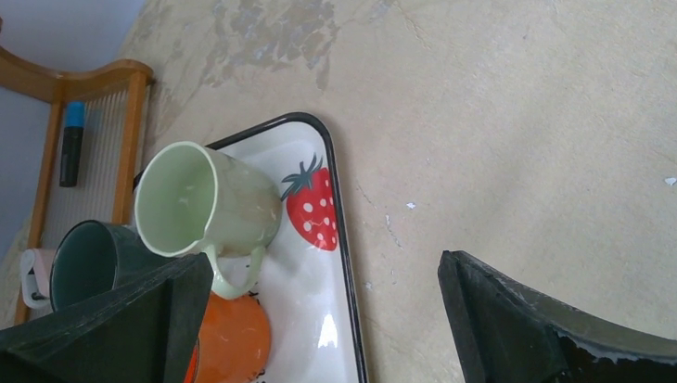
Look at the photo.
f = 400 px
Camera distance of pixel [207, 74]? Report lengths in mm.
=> 447 millimeters
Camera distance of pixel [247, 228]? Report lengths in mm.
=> 315 millimeters
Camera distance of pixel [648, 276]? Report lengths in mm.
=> 232 millimeters
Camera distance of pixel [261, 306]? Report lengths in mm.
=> 349 millimeters
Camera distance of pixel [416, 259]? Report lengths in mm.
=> 298 millimeters
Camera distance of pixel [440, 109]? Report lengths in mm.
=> 313 millimeters
